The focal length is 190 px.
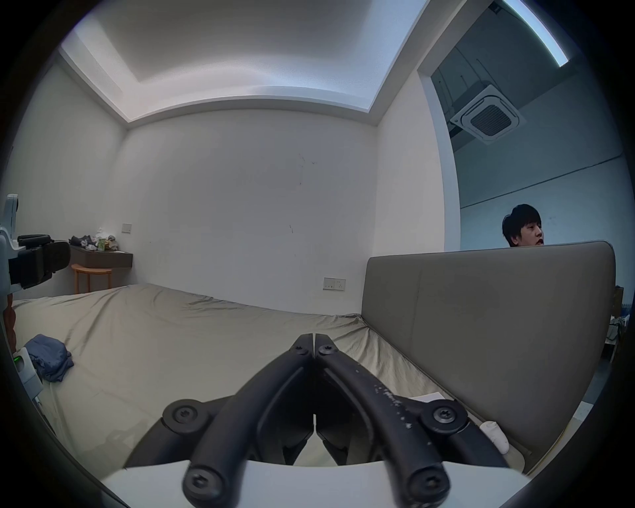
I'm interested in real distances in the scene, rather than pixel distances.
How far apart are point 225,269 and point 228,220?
0.399 metres

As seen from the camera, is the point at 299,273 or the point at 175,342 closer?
the point at 175,342

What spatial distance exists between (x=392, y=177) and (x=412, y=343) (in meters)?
1.137

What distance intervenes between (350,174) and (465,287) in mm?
1353

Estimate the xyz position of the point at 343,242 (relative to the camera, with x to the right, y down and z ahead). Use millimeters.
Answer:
(211, -95, 1511)

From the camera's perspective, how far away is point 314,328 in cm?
111.3

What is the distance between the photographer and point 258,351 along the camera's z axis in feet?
2.362

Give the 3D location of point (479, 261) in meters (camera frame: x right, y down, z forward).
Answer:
(0.503, 0.021, 0.445)

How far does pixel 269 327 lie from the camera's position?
3.377 feet

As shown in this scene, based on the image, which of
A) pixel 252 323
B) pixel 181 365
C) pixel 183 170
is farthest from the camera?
pixel 183 170

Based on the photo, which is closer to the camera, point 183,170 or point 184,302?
point 184,302

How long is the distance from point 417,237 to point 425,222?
0.100 meters

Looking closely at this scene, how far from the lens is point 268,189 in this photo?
1.467 m

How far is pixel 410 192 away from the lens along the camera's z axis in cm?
101.2

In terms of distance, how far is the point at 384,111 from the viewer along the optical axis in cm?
137.3

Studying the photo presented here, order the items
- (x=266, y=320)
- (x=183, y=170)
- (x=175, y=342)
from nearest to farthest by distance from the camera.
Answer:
(x=175, y=342) → (x=266, y=320) → (x=183, y=170)

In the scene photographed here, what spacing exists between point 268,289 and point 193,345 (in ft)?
2.733

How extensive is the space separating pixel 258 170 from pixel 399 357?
166.8 centimetres

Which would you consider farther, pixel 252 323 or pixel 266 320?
pixel 266 320

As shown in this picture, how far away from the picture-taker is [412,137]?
96.2cm

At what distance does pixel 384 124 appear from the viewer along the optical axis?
4.649 feet

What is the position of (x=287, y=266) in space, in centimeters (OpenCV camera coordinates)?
(-24.0, 8.9, 146.0)

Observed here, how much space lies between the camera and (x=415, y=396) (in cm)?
45.1
